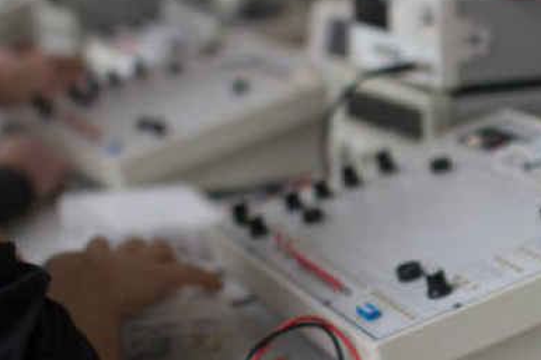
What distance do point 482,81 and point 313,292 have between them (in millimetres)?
505

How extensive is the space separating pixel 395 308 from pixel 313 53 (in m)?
1.10

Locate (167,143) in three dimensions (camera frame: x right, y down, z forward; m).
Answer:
(-0.18, -0.06, 1.93)

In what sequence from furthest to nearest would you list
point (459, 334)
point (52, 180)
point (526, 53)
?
point (52, 180) > point (526, 53) > point (459, 334)

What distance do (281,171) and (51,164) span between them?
41 cm

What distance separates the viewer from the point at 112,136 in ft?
6.59

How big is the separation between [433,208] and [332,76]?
67 cm

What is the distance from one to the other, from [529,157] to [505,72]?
292 millimetres

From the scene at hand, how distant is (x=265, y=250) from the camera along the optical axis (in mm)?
1273

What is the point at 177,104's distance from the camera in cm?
208

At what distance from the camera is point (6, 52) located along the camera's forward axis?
2.95m

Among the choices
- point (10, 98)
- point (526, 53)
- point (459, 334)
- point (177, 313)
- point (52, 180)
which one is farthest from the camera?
point (10, 98)

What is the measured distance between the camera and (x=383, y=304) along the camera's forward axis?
1.05 meters

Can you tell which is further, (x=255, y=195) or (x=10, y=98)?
(x=10, y=98)

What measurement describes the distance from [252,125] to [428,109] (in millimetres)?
543

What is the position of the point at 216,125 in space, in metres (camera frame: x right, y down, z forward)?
(-0.09, -0.10, 1.96)

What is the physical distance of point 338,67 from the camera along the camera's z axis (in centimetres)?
182

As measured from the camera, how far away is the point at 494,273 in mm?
1028

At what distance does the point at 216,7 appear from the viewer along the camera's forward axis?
8.86 feet

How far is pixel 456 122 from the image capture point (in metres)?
1.48

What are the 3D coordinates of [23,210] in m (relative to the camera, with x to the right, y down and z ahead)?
(-0.41, 0.05, 1.88)
